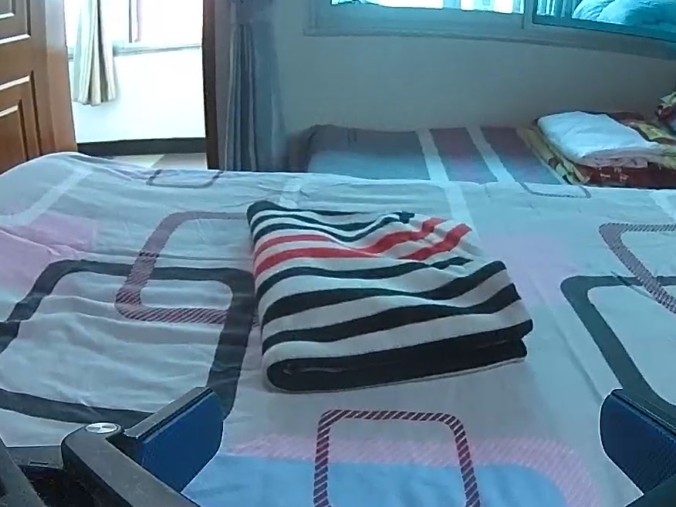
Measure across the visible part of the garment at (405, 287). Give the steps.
True span: about 22.9 cm
Edge pixels: (255, 300), (512, 279)
Apparent span = sqrt((512 - 255)^2 + (300 - 279)^2) = 258 px
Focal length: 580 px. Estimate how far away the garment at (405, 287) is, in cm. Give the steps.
Depth = focal length * true span / apparent span = 580 * 22.9 / 258 = 51.5 cm
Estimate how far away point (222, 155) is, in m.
2.08
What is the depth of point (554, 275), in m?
0.63
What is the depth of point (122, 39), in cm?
323.0
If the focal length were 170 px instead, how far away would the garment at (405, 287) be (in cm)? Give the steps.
Depth = focal length * true span / apparent span = 170 * 22.9 / 258 = 15.1 cm
